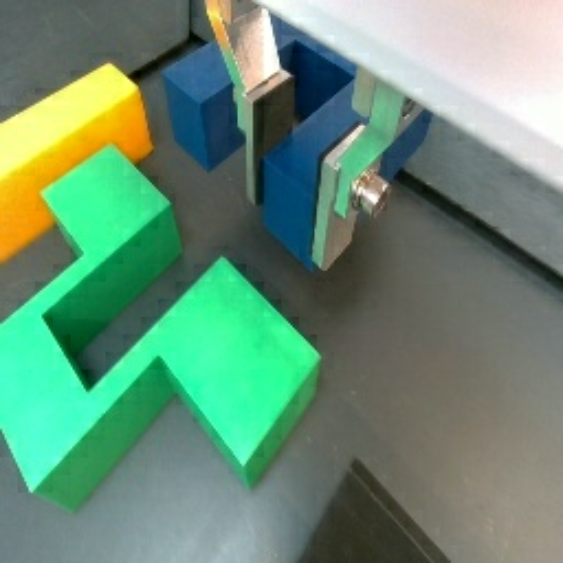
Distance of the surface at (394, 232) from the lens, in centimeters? 21.2 centimeters.
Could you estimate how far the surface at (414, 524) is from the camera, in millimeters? 109 millimeters.
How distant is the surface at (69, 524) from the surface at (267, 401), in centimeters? 9.2 centimeters.
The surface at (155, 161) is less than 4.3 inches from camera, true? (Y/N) N.
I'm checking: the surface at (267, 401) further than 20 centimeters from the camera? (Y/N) N.
